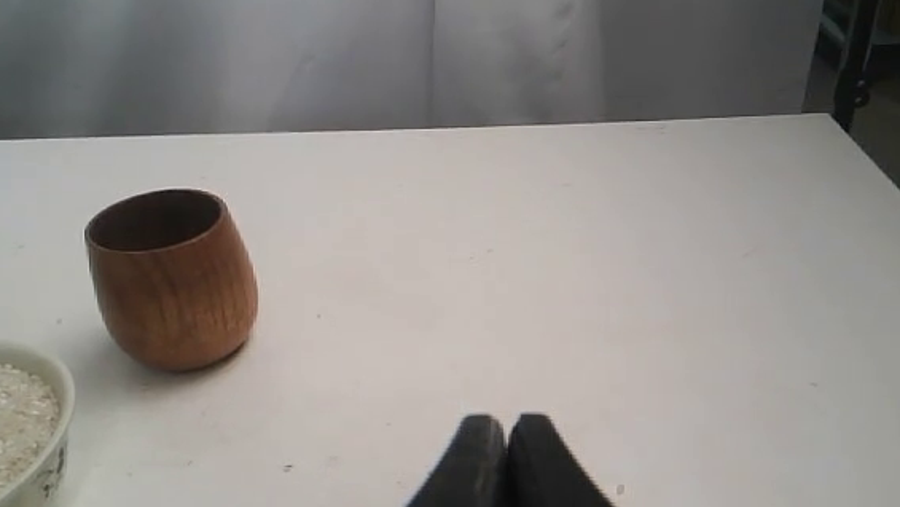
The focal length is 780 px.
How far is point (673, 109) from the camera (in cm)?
91.0
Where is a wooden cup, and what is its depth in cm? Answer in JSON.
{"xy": [168, 255], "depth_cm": 37.8}
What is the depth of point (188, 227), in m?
0.43
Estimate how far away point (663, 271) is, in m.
0.50
